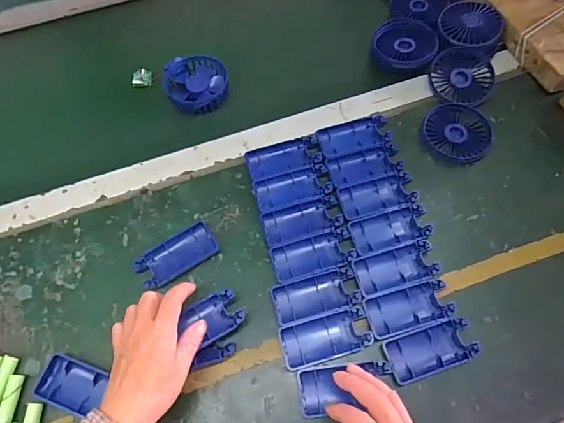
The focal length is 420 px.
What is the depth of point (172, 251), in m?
0.485
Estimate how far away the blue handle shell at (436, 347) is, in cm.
44.2
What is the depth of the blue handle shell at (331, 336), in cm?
45.1
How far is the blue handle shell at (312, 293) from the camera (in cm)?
47.0
